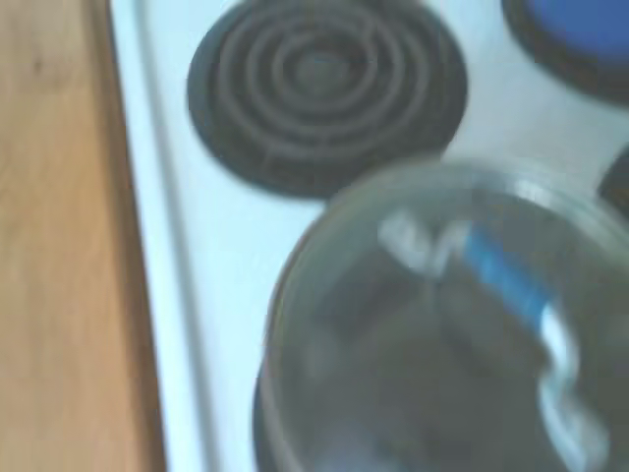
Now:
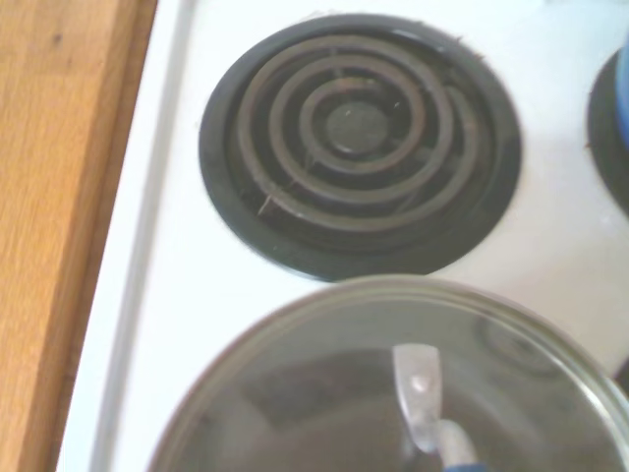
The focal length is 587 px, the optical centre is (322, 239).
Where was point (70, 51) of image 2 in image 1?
[53, 73]
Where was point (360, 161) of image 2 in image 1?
[334, 100]
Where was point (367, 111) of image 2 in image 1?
[327, 58]
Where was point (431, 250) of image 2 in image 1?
[416, 154]
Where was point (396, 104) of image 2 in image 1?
[349, 46]
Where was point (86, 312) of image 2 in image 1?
[145, 283]
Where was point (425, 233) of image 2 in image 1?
[406, 142]
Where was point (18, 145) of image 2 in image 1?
[35, 163]
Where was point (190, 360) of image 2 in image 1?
[246, 296]
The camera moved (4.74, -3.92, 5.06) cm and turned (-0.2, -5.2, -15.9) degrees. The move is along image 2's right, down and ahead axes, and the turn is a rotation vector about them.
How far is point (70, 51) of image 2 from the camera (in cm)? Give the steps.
Same point in image 1: (53, 73)
Lens distortion: small
With the camera's turn undone = (53, 73) rotated by (0.2, 5.2, 15.9) degrees = (168, 18)
Shift in x = 168 - 70 = 98 px
Pixels from centre = 168 - 322 = -154 px
Depth = (focal length * move right - pixels from centre * move ahead) / shift = (587 * 4.74 - (-154) * 5.06) / 98 = (2782.38 - (-779.24)) / 98 = 3561.62 / 98 = 36.3 cm
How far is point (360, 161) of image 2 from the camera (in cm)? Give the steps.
Same point in image 1: (334, 100)
Lens distortion: small
With the camera's turn undone = (334, 100) rotated by (0.2, 5.2, 15.9) degrees = (425, 113)
Shift in x = 425 - 360 = 65 px
Pixels from centre = 425 - 322 = 103 px
Depth = (focal length * move right - pixels from centre * move ahead) / shift = (587 * 4.74 - 103 * 5.06) / 65 = (2782.38 - 521.18) / 65 = 2261.2 / 65 = 34.8 cm
